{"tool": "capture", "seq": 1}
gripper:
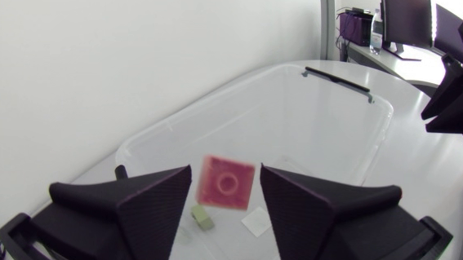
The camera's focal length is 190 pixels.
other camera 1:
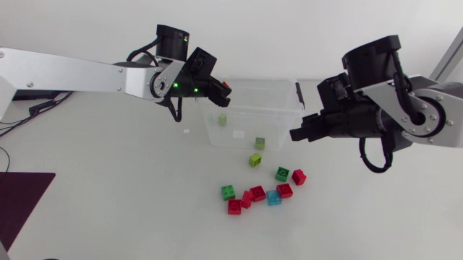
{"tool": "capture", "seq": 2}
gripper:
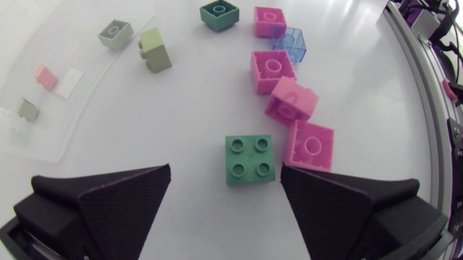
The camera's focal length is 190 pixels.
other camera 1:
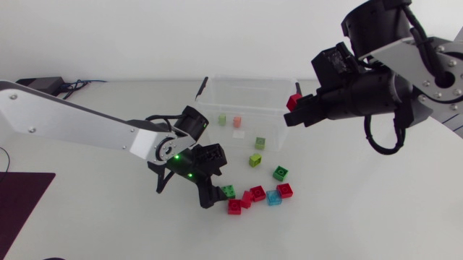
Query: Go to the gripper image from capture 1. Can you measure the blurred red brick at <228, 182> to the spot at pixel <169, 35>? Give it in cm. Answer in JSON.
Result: {"answer_cm": 47.5}
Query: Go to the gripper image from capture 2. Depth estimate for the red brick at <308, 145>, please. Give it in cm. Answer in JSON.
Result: {"answer_cm": 12.4}
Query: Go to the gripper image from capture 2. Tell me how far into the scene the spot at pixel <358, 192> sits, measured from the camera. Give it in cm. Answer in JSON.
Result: {"answer_cm": 4.7}
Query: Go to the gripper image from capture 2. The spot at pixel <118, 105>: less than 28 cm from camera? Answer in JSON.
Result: {"answer": true}
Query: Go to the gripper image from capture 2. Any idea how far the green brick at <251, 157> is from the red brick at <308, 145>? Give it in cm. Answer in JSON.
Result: {"answer_cm": 4.4}
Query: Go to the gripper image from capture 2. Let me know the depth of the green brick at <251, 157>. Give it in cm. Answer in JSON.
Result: {"answer_cm": 11.8}
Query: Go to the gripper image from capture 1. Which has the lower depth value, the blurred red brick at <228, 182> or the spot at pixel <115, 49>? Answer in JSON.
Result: {"answer": "blurred red brick at <228, 182>"}
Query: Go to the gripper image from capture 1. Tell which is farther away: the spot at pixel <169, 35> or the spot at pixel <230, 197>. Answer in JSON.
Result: {"answer": "spot at pixel <169, 35>"}
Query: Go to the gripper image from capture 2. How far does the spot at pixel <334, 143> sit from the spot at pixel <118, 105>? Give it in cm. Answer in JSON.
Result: {"answer_cm": 19.8}
